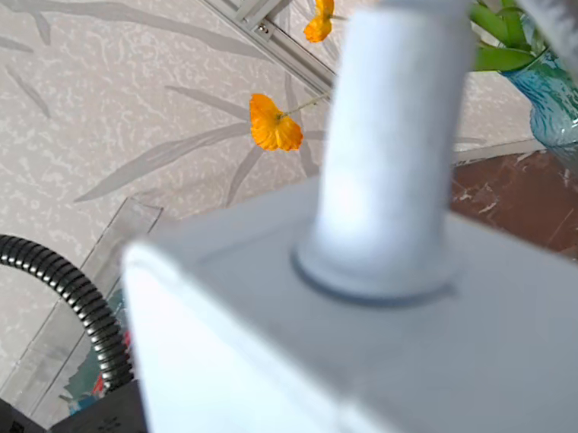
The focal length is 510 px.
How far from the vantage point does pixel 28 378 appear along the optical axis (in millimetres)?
673

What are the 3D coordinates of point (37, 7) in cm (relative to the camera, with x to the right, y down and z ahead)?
(-31.8, -25.4, 69.4)

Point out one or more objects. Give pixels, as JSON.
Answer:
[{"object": "cord", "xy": [390, 104]}]

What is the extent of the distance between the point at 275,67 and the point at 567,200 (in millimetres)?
474

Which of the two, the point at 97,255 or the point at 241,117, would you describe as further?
the point at 241,117

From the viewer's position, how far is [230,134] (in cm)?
79.1

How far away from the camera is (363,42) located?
0.162 ft

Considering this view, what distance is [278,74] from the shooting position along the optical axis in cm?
81.6

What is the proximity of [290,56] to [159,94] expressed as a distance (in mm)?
203

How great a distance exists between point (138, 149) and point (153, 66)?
0.112 meters

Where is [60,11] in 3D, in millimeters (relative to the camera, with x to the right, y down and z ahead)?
(-294, -254, 704)

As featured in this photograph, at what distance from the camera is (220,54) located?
0.782m

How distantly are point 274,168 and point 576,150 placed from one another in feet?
1.496

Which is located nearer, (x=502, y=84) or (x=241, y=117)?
(x=502, y=84)

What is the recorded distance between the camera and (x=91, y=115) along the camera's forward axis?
72.1 cm

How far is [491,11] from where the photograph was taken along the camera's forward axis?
1.558 ft

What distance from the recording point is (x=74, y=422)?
0.160 meters
